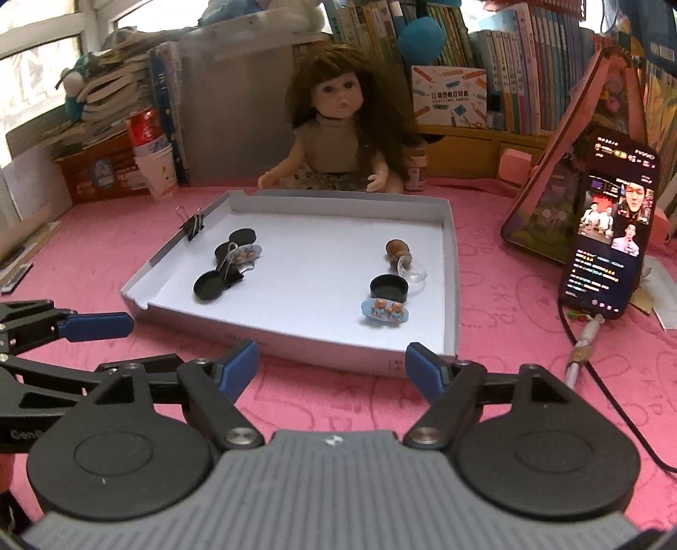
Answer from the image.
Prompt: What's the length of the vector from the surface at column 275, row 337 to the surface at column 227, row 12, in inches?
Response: Roughly 22.2 inches

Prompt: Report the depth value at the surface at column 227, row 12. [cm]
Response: Roughly 40.3 centimeters

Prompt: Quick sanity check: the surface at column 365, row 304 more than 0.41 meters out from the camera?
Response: No

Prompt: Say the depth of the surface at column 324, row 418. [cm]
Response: Roughly 19.6 centimeters

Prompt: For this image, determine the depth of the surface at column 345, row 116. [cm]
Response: Roughly 38.2 centimeters

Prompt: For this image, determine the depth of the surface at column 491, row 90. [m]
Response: Roughly 0.388 meters

